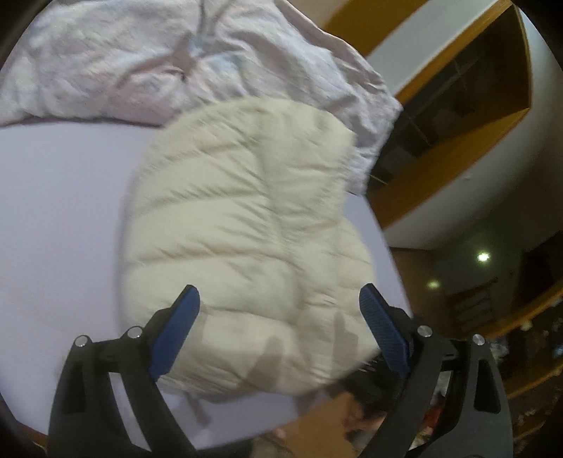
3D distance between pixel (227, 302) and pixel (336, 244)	11.2 centimetres
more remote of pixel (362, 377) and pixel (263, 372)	Pixel (362, 377)
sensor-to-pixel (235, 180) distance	18.5 centimetres
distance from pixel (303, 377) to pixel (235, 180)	18.2 centimetres
